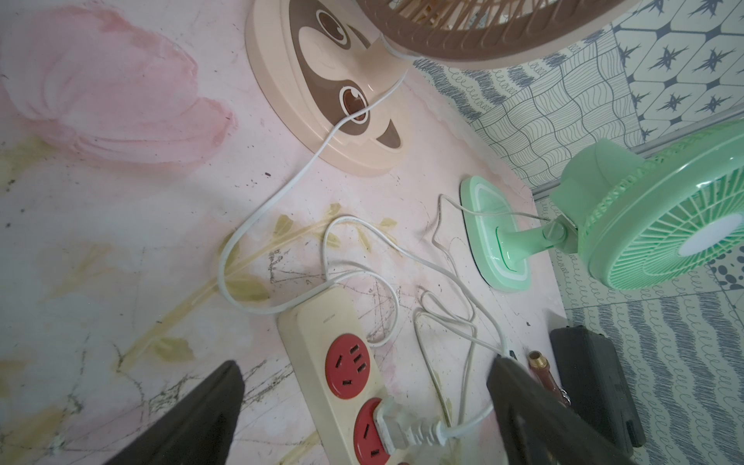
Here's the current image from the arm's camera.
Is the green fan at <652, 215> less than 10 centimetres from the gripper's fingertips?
No
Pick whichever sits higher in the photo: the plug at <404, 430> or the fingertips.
The fingertips
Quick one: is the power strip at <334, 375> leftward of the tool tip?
Yes
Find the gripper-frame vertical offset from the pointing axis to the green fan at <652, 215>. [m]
Down by 0.021 metres
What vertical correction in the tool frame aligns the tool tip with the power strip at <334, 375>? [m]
Down by 0.067 metres
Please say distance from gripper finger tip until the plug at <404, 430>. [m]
0.098 metres
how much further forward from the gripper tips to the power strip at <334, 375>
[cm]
4.7 centimetres
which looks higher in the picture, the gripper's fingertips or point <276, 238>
Point <276, 238>
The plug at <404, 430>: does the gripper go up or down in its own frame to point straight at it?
Down
